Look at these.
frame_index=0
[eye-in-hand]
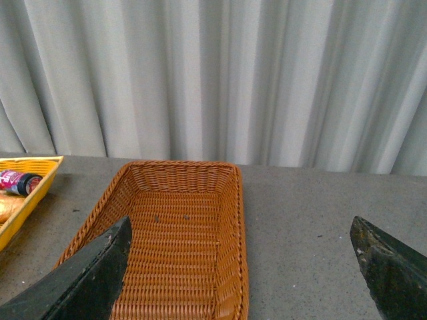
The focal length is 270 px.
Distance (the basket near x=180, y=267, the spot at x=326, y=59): 0.506 meters
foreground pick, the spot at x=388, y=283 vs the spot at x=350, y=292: The spot at x=388, y=283
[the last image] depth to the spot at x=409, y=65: 0.558 meters
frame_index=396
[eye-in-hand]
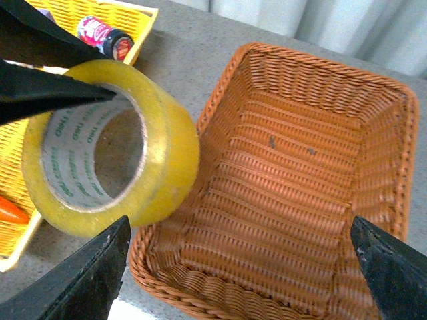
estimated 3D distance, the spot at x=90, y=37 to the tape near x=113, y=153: 0.194 meters
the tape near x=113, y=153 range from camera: 0.371 meters
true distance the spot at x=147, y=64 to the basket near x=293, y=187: 0.315 meters
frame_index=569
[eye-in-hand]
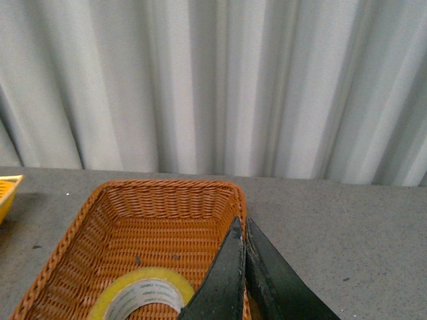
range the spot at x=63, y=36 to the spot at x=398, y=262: 0.666 meters
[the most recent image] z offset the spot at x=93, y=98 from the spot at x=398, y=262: 0.112 meters
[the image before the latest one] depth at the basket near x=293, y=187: 0.336 meters
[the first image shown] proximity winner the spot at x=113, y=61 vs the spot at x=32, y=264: The spot at x=32, y=264
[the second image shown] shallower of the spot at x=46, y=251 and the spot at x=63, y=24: The spot at x=46, y=251
